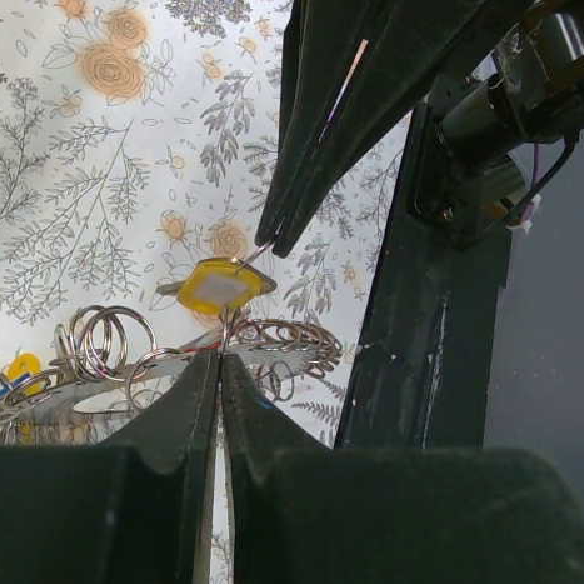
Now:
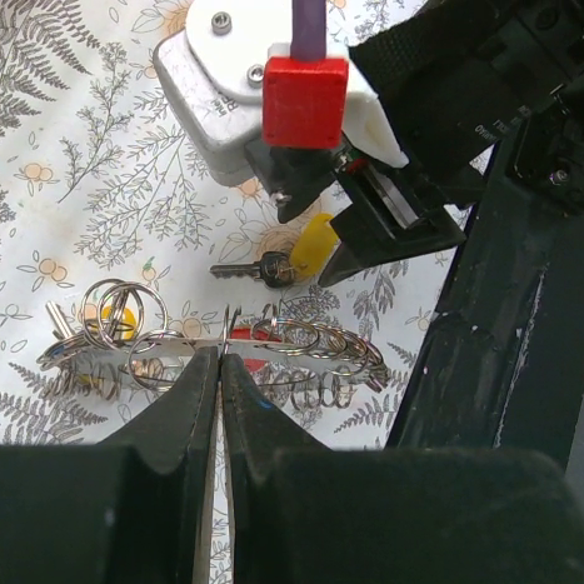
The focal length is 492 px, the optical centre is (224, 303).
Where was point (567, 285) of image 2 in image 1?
[465, 311]
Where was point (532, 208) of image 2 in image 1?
[431, 241]
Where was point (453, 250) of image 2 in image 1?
[369, 285]
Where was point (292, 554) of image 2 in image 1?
on the gripper
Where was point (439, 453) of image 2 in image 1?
on the gripper
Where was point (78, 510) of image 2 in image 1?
on the gripper
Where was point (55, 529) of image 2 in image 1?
on the gripper
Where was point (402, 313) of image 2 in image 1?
hidden
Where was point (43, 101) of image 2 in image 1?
out of view
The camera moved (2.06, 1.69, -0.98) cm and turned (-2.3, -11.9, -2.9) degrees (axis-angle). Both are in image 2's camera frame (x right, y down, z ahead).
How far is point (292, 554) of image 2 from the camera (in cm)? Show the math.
Match in image 1: it moves with the camera, so can't triangulate
Depth by eye ≈ 3.0 cm
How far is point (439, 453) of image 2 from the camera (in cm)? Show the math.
Match in image 1: it moves with the camera, so can't triangulate
Depth by eye ≈ 3.4 cm
